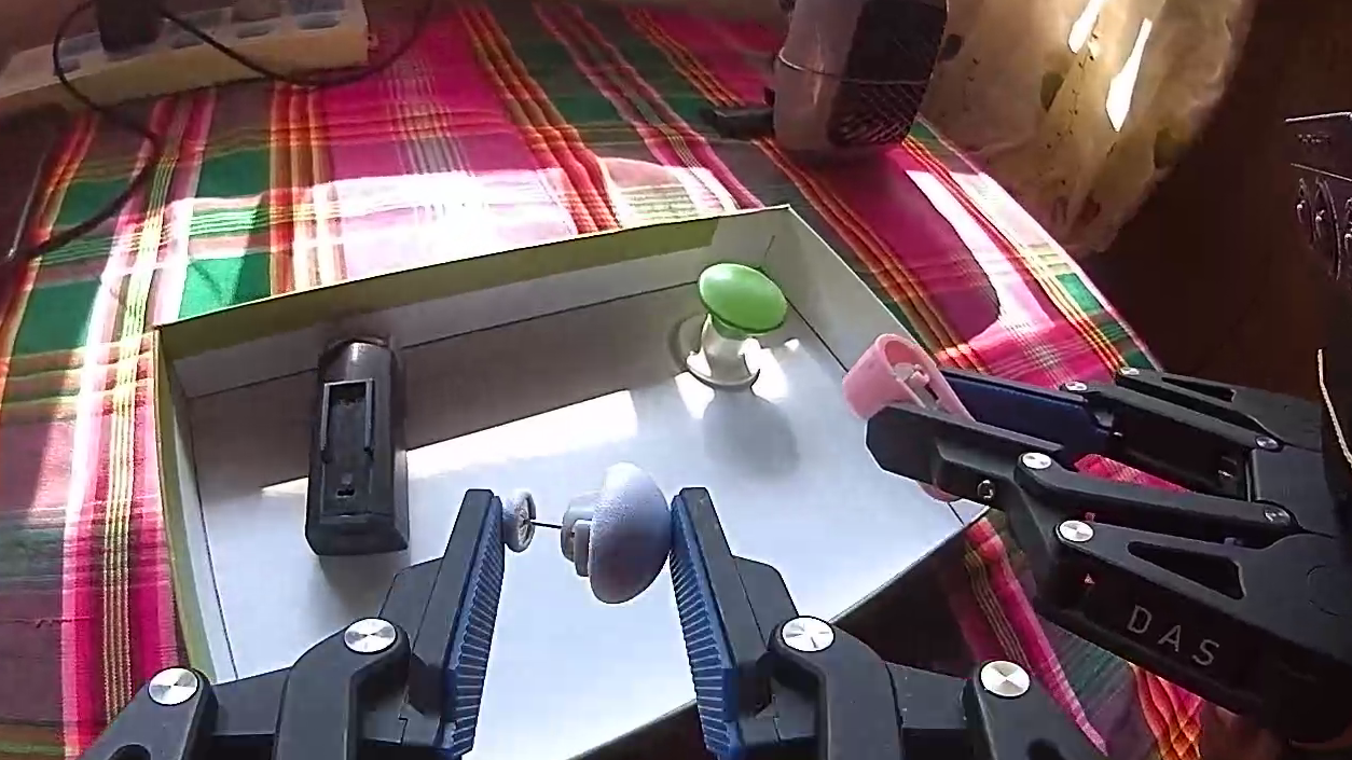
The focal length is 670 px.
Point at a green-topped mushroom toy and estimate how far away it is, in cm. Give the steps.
Pixel: (742, 301)
Edges: (728, 387), (747, 266)
Apparent span = sqrt((747 - 728)**2 + (387 - 266)**2) = 122 px
Physical span ~ 4.5 cm
Distance from the camera = focal length * physical span / apparent span = 670 * 4.5 / 122 = 24.7 cm
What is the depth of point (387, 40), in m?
0.398
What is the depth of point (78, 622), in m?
0.136
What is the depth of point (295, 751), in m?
0.056
